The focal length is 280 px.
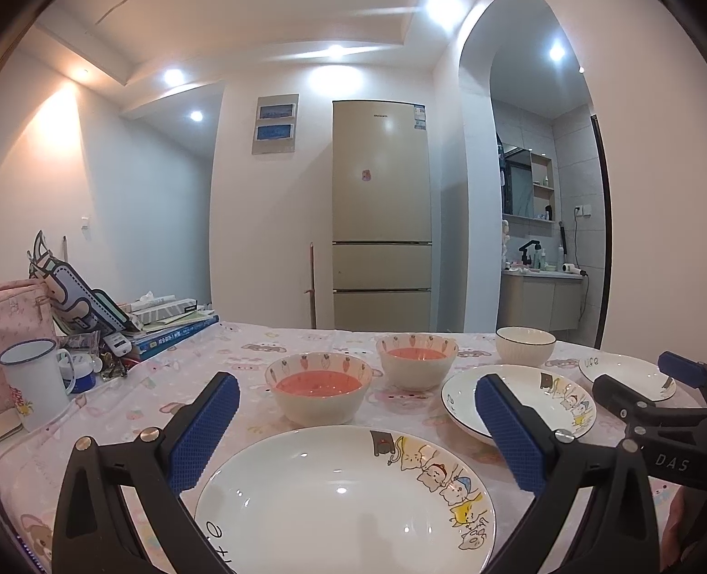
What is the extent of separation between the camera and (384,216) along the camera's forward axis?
1397mm

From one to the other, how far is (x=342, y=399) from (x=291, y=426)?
83 mm

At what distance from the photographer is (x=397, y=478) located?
0.196m

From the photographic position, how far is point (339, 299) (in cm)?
143.5

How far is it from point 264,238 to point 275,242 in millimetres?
81

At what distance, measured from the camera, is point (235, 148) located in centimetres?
176.5

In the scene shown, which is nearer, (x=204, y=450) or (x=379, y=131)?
(x=204, y=450)

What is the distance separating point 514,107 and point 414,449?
2.749m

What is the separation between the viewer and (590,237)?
160.2 centimetres

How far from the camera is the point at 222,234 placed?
72.34 inches

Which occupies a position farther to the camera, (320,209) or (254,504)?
(320,209)

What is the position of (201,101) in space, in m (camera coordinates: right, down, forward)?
(-1.418, -1.742, 1.899)

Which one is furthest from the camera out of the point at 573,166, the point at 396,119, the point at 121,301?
the point at 121,301

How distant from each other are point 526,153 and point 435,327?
5.465 ft

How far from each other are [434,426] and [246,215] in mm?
1881

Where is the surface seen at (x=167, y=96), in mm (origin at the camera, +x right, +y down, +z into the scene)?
(-1708, -1761, 1687)

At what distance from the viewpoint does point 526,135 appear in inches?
72.83

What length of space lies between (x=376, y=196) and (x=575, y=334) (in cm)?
196.6

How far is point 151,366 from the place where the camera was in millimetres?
378

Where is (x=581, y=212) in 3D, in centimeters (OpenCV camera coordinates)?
(187.5, -63.3, 168.0)

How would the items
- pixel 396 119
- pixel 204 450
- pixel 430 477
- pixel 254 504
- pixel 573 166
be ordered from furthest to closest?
pixel 573 166
pixel 396 119
pixel 430 477
pixel 254 504
pixel 204 450

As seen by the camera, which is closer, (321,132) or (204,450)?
(204,450)

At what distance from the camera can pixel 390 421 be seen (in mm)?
297
